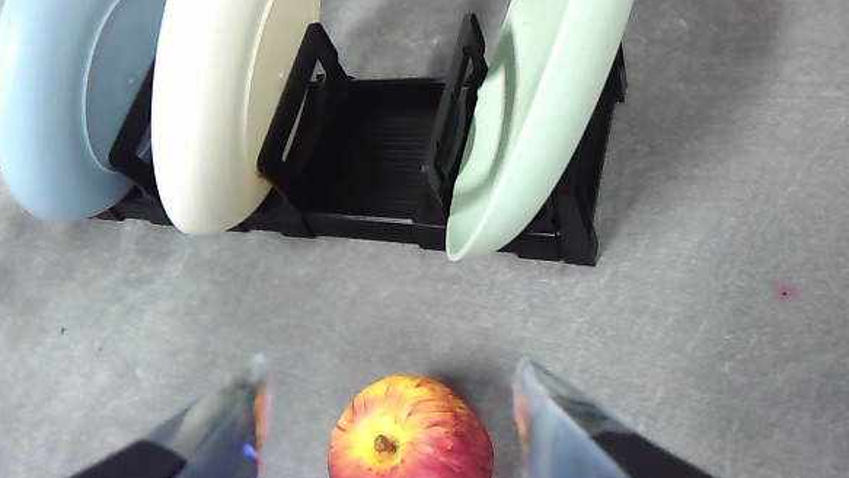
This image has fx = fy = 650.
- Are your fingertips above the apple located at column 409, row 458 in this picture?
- Yes.
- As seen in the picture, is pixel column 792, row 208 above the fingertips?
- Yes.
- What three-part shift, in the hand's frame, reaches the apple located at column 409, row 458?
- Move the gripper 7 mm right, 107 mm down and 109 mm forward.
